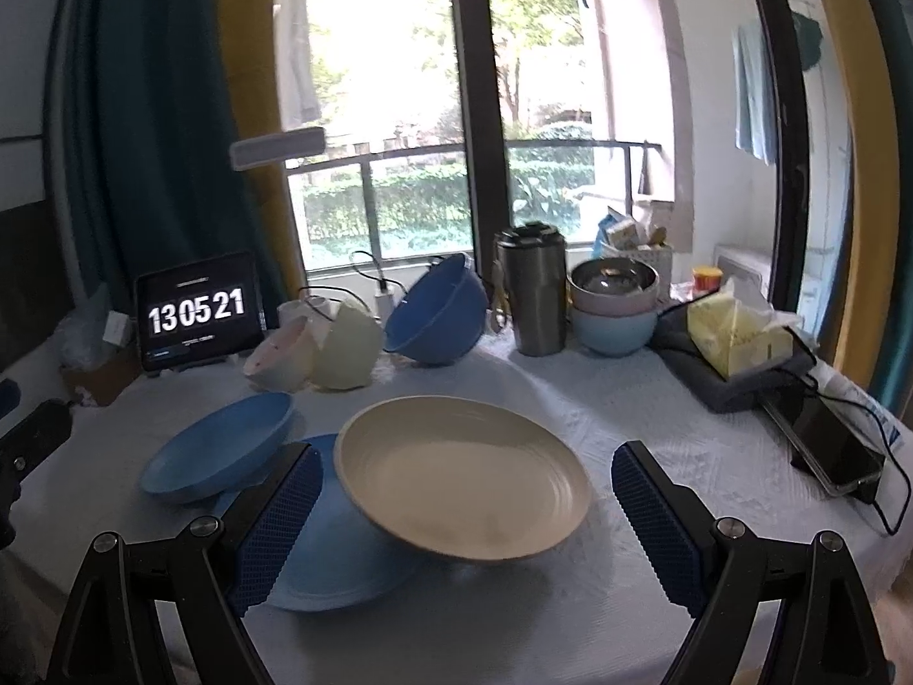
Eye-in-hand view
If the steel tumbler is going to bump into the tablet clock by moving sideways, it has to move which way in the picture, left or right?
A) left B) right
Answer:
A)
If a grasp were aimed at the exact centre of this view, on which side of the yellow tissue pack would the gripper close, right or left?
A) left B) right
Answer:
A)
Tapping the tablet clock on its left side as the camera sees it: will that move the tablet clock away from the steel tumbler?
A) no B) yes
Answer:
A)
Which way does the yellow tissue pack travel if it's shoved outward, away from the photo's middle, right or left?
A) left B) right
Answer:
B)
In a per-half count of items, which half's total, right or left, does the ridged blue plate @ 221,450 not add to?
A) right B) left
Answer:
A)
